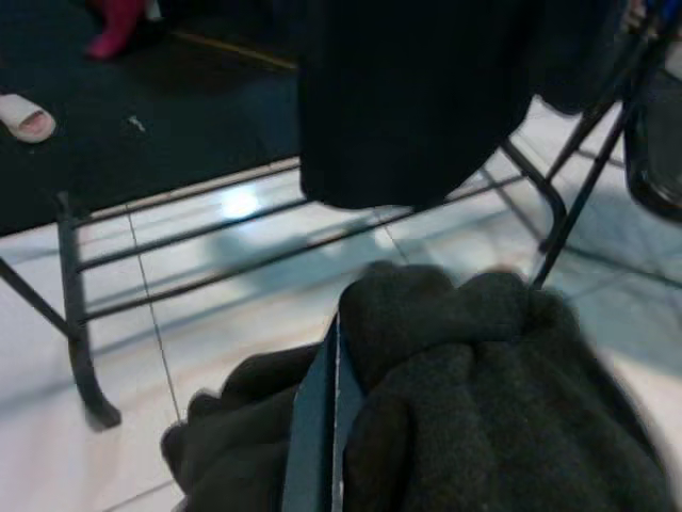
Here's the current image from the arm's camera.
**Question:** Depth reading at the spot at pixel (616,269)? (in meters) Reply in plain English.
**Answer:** It's roughly 0.96 m from the lens.

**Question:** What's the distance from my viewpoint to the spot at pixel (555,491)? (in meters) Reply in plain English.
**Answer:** 0.06 m or so.

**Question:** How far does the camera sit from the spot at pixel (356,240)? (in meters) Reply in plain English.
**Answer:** Estimated at 0.97 m.

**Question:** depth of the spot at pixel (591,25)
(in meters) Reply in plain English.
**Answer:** Close to 0.44 m.

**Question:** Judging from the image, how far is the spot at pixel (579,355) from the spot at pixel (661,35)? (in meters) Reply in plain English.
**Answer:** I'd say 0.85 m.

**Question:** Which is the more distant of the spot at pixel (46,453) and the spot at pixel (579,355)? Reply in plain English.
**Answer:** Probably the spot at pixel (46,453).

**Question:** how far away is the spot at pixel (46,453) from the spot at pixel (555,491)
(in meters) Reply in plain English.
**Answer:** The distance is about 0.85 m.

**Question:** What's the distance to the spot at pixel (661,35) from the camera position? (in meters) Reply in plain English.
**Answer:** It's roughly 0.69 m from the lens.

